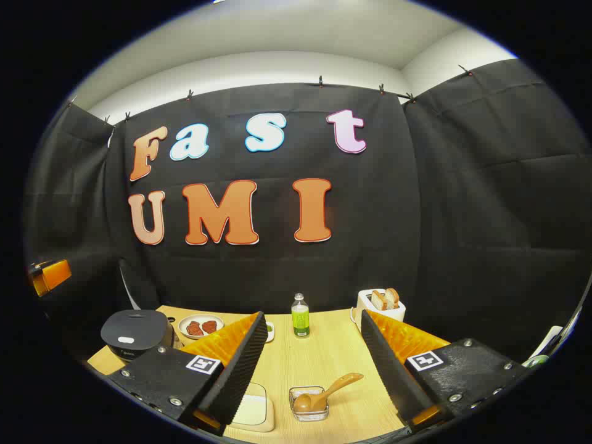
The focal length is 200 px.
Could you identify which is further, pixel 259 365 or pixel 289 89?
pixel 289 89

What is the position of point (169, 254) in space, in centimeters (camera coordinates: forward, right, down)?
(80.8, -62.5, 17.6)

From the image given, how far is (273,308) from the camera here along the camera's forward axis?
0.833 meters

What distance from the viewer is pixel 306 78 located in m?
0.841

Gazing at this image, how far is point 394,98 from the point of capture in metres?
0.842

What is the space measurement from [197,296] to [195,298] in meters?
0.016

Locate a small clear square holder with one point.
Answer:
[311, 416]

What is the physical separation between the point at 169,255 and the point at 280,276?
22.24 inches

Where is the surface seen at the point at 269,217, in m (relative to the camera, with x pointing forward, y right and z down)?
(0.821, -0.110, -0.019)

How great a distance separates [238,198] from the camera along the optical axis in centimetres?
81.3

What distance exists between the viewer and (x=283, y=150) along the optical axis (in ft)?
2.671

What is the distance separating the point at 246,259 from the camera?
82.4cm

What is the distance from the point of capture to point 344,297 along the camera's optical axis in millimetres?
839

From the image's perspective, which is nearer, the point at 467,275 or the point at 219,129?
the point at 467,275

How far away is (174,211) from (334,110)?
0.948 m

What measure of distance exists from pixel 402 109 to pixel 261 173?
36.95 inches

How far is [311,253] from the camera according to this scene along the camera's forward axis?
830 millimetres

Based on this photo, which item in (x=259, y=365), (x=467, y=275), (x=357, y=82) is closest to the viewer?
(x=259, y=365)
